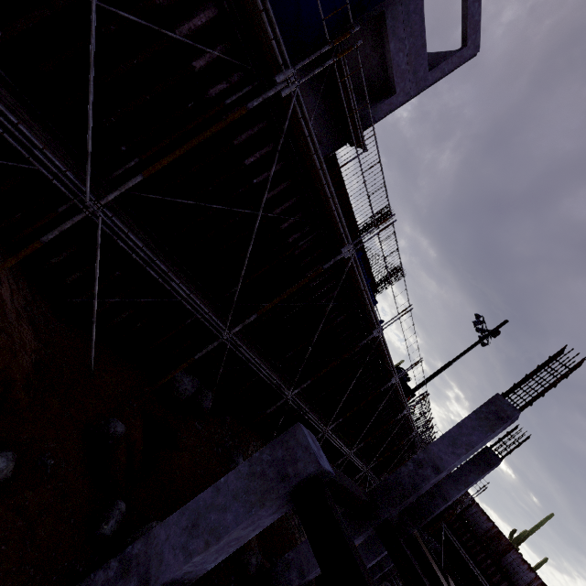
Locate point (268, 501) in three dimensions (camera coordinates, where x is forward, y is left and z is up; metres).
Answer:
(3.50, 0.29, -2.49)

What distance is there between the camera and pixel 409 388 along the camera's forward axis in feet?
86.3

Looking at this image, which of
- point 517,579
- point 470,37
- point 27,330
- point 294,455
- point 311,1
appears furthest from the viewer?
point 517,579

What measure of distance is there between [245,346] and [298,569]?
5.45m

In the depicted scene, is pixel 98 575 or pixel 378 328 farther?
pixel 378 328

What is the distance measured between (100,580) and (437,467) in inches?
270

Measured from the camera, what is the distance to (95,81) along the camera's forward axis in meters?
5.16

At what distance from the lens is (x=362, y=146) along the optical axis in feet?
38.7

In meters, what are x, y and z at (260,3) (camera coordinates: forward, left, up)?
(4.30, 0.48, 4.26)

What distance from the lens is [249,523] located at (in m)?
3.55

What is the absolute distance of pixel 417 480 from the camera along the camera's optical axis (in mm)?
7090

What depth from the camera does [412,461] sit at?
738cm

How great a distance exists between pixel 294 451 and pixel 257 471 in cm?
54

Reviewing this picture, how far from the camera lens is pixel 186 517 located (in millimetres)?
3756

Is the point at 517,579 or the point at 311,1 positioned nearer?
the point at 311,1

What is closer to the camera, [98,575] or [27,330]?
[98,575]

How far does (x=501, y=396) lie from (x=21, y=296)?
11100 millimetres

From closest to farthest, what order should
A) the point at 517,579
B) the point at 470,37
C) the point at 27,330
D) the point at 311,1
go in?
the point at 27,330, the point at 311,1, the point at 470,37, the point at 517,579

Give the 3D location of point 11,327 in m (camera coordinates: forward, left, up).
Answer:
(4.95, 4.76, -0.58)

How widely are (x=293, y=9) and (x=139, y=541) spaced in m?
12.4

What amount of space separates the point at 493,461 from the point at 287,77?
1345 cm

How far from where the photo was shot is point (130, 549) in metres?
3.78

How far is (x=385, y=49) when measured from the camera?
1202 cm
